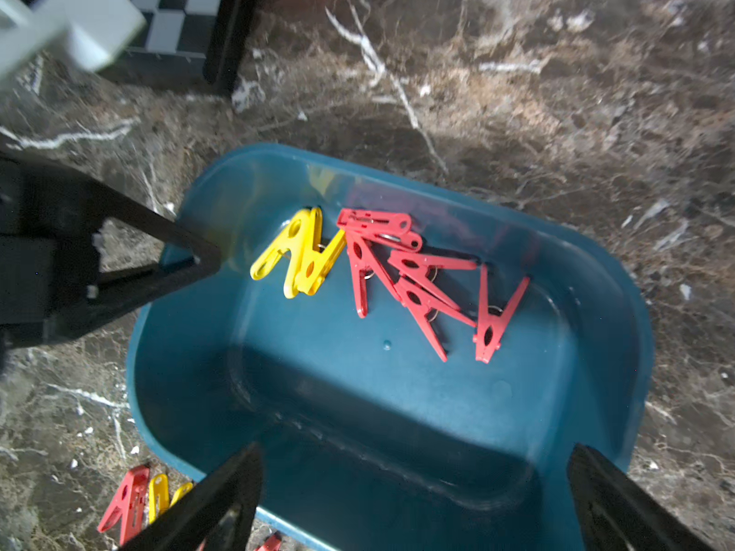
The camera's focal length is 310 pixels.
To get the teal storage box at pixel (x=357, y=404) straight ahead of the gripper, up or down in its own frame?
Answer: down
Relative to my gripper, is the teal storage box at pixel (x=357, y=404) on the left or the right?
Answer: left
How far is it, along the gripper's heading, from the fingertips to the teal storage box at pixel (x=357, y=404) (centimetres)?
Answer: 9.5 centimetres
